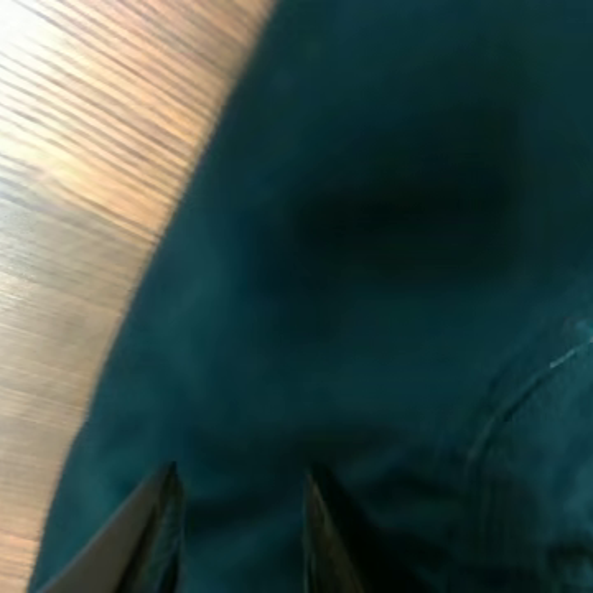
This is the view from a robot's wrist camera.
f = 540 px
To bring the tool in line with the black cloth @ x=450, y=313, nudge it right.
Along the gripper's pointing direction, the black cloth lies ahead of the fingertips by 9.9 cm.
